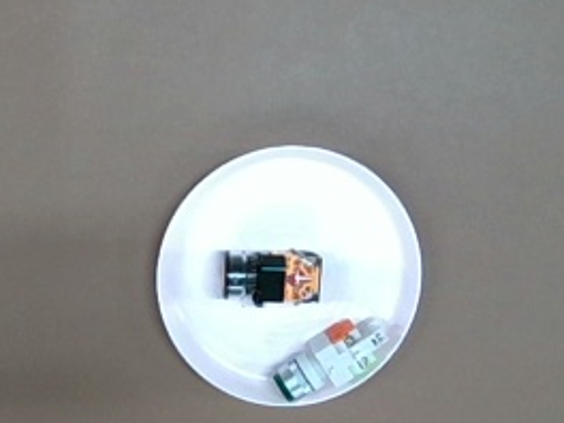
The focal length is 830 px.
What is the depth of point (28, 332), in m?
0.609
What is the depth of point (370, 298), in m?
0.591
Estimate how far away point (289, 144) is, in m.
0.571
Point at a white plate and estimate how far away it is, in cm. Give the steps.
Location: (280, 197)
Edges: (157, 276), (419, 276)
Apparent span = 419 - 157 = 262 px
Real span: about 18.4 cm
Distance from the camera = focal length * real span / apparent span = 830 * 18.4 / 262 = 58.3 cm
